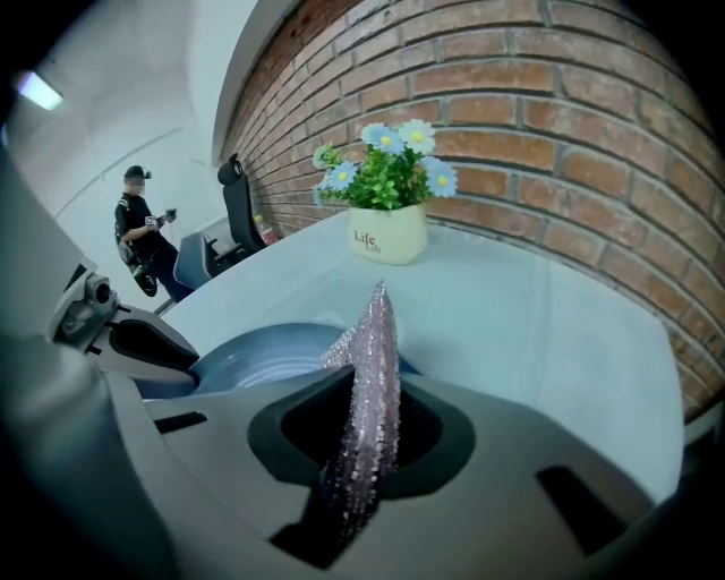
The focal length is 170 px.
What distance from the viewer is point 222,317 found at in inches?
8.30

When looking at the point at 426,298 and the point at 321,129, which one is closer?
the point at 426,298

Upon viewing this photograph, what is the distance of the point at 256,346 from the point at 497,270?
0.30 meters

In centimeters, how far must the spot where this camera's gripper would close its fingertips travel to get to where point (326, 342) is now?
3.6

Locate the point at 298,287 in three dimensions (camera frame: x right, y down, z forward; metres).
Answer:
(-0.095, 0.000, 0.237)

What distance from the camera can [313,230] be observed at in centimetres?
41.1

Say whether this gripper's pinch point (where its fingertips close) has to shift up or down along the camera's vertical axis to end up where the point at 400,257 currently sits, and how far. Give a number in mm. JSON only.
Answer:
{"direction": "up", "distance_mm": 93}

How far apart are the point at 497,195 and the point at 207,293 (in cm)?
55.8

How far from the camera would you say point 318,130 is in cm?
39.0

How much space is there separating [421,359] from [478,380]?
0.05 metres

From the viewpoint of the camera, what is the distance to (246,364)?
13.5cm

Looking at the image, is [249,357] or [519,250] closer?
[249,357]

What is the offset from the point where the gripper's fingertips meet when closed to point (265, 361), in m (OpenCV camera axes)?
(-0.084, 0.016, 0.031)

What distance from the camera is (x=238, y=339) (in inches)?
5.28

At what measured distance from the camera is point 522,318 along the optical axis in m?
0.14

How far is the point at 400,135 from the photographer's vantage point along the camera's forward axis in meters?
0.12

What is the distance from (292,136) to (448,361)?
765mm

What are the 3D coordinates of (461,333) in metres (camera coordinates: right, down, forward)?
(0.089, 0.043, 0.144)

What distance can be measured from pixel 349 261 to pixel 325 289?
2.70 inches

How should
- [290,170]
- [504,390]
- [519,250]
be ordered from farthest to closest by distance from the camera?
[290,170] → [519,250] → [504,390]

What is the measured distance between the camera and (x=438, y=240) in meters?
0.28

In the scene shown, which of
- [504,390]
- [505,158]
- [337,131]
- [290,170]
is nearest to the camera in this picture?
[504,390]

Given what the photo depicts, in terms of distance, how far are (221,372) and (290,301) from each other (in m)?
0.12

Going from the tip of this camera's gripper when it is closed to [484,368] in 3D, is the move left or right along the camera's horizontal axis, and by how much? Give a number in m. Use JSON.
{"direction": "right", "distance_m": 0.104}

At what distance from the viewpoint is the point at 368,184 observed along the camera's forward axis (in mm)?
178

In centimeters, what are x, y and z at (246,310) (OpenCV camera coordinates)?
(-16.8, 3.4, 21.5)

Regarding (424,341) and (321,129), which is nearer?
(424,341)
